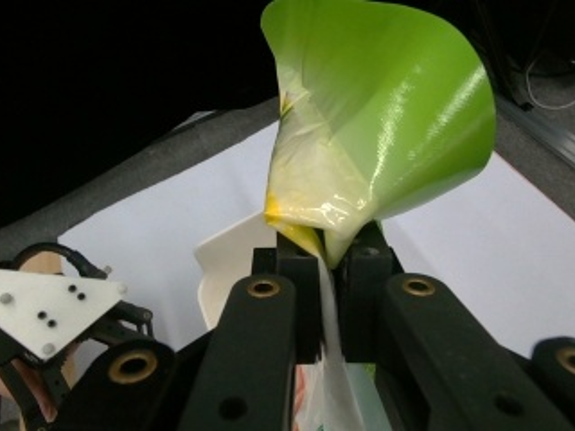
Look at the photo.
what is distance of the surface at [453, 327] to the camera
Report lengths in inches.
About 2.4 inches.

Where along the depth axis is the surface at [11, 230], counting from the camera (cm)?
Approximately 145.8 centimetres.

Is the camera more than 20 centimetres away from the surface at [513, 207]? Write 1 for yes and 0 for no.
1

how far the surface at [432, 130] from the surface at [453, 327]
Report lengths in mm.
45 millimetres

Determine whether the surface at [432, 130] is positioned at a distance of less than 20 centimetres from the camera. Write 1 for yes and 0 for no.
1

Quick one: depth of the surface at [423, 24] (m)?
I'd say 0.089 metres.

